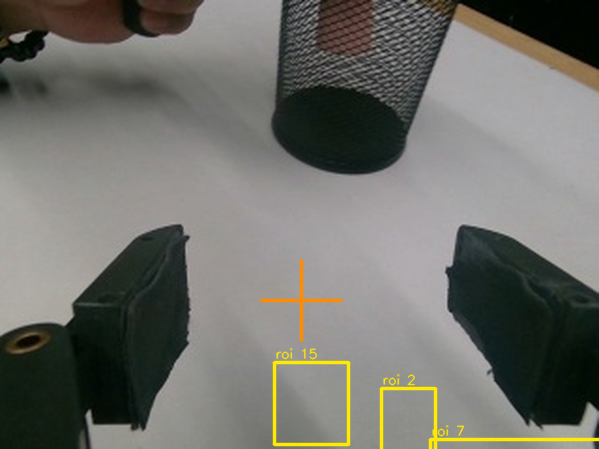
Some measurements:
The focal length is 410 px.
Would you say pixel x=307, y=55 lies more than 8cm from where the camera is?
Yep.
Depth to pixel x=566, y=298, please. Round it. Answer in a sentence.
The depth of pixel x=566, y=298 is 7cm.
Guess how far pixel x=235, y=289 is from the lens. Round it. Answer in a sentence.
The distance between the lens and pixel x=235, y=289 is 17cm.
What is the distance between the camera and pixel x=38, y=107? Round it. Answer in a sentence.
Pixel x=38, y=107 appears at a camera distance of 23cm.
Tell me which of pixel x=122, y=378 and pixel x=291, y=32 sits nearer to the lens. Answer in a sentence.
Of pixel x=122, y=378 and pixel x=291, y=32, the one in front from the camera's view is pixel x=122, y=378.
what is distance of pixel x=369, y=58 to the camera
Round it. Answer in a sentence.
The z-distance from the camera to pixel x=369, y=58 is 18cm.
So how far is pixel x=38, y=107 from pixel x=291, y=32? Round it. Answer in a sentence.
The actual distance between pixel x=38, y=107 and pixel x=291, y=32 is close to 16cm.
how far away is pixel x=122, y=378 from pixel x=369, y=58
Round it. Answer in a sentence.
The segment joining pixel x=369, y=58 and pixel x=122, y=378 has a length of 16cm.
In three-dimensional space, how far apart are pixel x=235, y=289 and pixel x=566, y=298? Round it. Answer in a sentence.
The 3D distance between pixel x=235, y=289 and pixel x=566, y=298 comes to 12cm.
